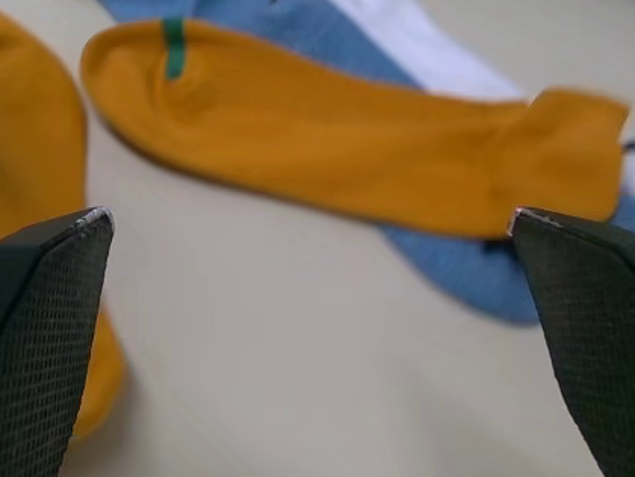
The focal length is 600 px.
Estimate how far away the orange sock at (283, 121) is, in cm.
21.8
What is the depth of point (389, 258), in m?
0.204
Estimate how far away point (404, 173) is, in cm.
22.3
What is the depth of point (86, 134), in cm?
22.5
